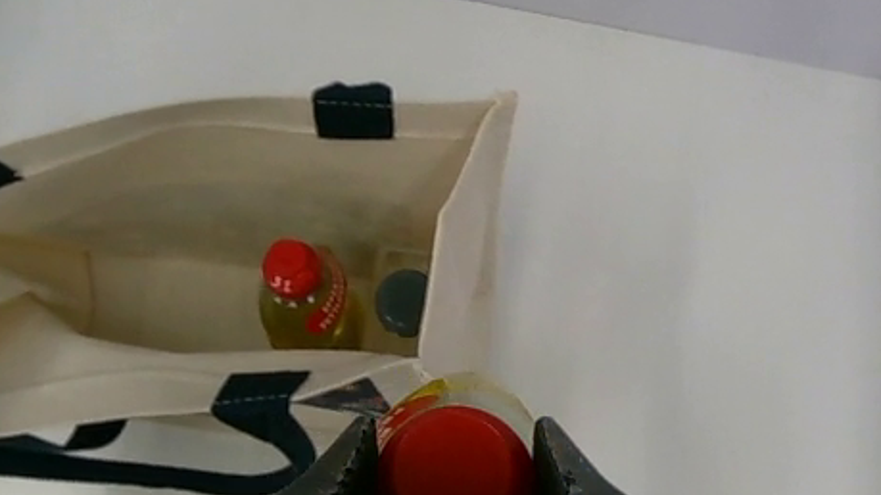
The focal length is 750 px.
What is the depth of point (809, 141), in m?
0.65
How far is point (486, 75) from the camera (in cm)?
65.0
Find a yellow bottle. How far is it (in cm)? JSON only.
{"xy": [309, 307], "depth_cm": 41.3}
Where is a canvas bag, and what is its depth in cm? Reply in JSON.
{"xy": [71, 273], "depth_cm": 53.6}
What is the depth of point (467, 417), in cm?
13.2
